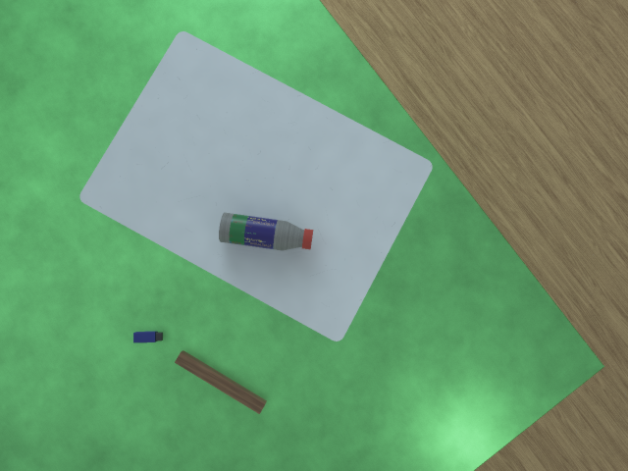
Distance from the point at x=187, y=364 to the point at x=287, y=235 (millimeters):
239
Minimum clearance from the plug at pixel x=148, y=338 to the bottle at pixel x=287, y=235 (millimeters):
160
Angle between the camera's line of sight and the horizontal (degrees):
84
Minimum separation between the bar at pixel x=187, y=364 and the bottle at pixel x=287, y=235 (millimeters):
171
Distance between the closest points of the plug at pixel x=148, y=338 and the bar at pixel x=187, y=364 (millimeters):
34
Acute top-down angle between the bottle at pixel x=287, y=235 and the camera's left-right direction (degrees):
8
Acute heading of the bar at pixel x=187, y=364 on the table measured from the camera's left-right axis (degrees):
30
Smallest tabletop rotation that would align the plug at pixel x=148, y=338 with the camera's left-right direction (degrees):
2
